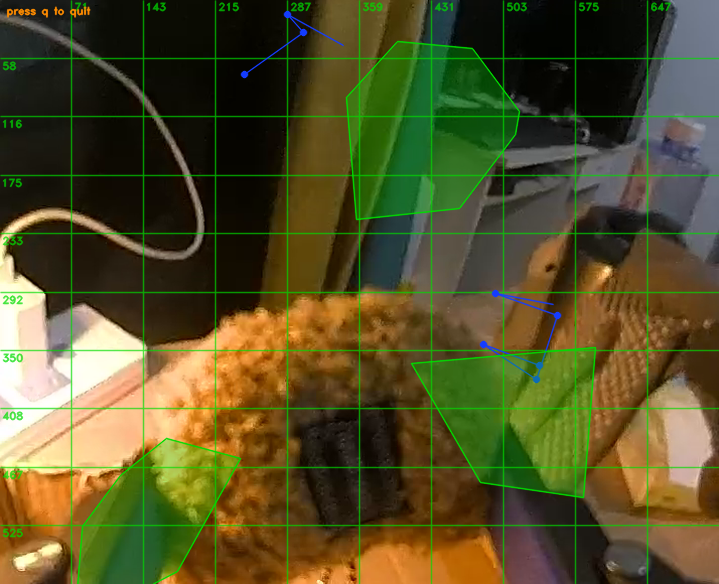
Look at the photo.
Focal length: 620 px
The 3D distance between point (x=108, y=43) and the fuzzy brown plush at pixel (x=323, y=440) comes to 80.0 centimeters.
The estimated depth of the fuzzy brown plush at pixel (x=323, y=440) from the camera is 9.4 centimeters.
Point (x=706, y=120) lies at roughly 174.6 centimeters from the camera.
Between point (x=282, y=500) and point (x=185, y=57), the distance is 89.1 centimeters.
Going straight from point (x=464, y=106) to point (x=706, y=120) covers 95.5 centimeters.
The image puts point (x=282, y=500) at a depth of 9.2 centimeters.
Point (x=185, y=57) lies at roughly 85.6 centimeters from the camera.
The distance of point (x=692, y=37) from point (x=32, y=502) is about 208.8 centimeters.
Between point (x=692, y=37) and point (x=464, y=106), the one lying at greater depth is point (x=692, y=37).
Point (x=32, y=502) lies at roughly 24.0 centimeters from the camera.
